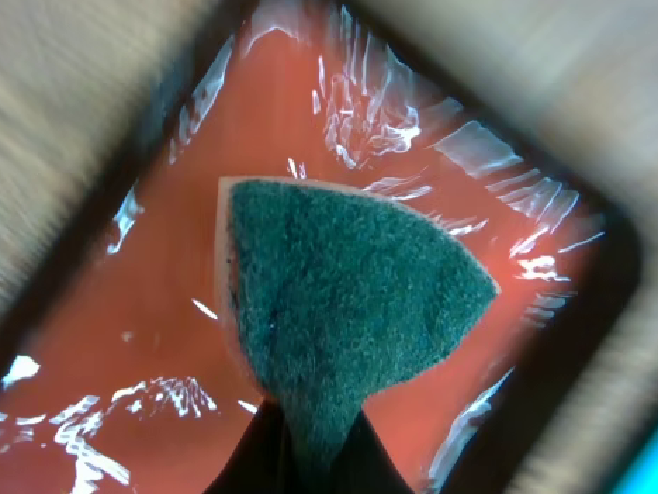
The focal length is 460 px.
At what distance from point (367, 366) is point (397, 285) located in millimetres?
14

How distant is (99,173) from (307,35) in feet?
0.336

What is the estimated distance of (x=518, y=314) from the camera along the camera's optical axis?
0.697 feet

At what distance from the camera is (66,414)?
0.182m

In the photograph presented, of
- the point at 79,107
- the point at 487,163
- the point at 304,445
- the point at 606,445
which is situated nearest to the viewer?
the point at 304,445

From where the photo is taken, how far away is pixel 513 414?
0.716ft

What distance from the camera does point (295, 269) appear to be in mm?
79

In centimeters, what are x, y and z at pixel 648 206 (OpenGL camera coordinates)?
(15.4, 2.0, -22.5)

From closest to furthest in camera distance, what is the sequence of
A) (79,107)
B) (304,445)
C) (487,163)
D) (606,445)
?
(304,445) → (79,107) → (487,163) → (606,445)

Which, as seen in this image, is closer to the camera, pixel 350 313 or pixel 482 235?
pixel 350 313

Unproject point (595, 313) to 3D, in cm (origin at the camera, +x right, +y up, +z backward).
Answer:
(12.7, -3.2, -22.3)

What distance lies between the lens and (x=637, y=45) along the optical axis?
0.220 metres

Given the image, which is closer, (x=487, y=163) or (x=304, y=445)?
(x=304, y=445)

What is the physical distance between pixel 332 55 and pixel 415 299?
143mm

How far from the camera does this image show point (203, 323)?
0.189 m

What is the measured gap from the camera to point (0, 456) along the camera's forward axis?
179mm

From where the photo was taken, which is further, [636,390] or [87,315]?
[636,390]

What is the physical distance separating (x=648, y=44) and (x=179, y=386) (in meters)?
0.267

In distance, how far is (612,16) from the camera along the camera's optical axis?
8.56 inches

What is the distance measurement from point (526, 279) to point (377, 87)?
109 mm

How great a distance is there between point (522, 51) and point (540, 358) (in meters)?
0.142

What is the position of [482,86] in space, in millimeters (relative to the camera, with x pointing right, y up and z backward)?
(69, 72, -207)

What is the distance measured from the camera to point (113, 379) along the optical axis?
185mm
